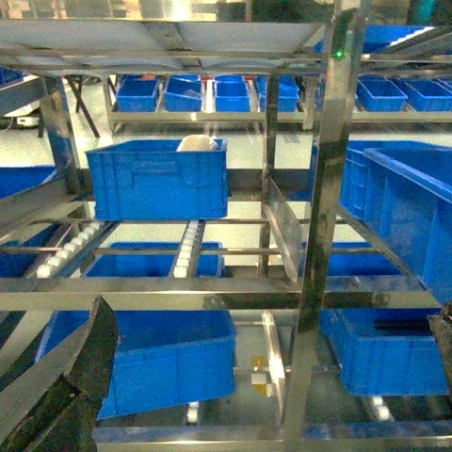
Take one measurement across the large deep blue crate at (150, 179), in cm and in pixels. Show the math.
Physical size ~ 30.6 cm
Opposite edges: (92, 181), (226, 178)
Size in the image = sqrt((226 - 92)**2 + (181 - 178)**2) = 134 px
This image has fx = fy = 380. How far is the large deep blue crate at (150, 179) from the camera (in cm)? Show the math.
Depth = focal length * physical size / size in the image = 380 * 30.6 / 134 = 86.8 cm
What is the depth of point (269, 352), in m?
1.186
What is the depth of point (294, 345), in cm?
67.1
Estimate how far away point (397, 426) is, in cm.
85.7
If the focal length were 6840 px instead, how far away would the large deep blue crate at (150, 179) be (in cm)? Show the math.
Depth = focal length * physical size / size in the image = 6840 * 30.6 / 134 = 1562.0 cm
